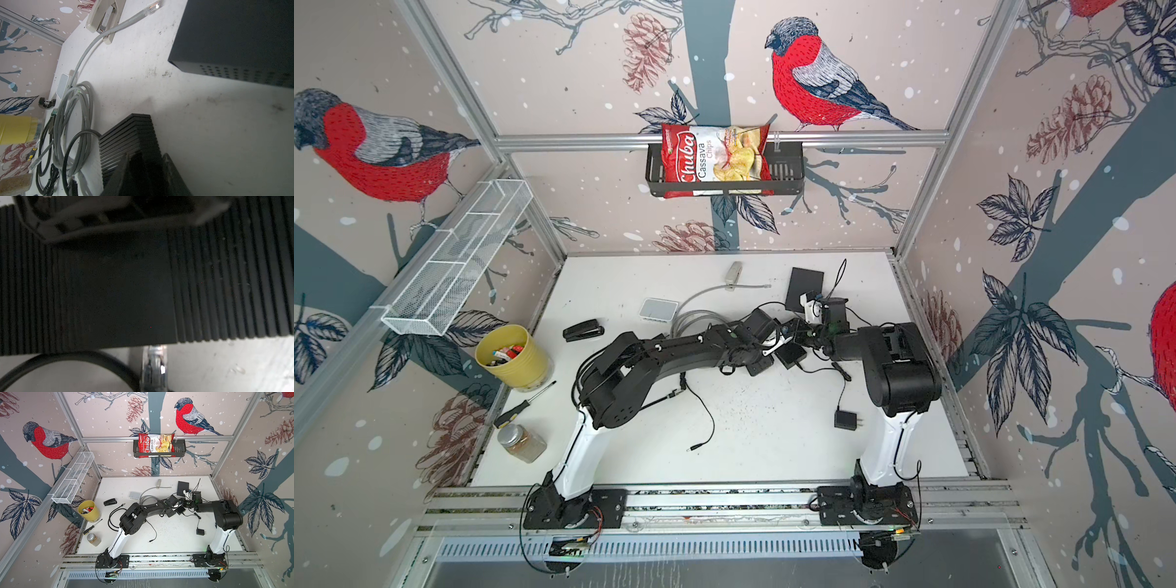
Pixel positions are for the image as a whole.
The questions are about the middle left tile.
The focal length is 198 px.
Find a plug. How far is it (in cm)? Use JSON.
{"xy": [154, 367], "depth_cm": 8.5}
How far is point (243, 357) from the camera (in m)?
0.089
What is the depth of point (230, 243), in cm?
7.1
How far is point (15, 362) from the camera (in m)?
0.111
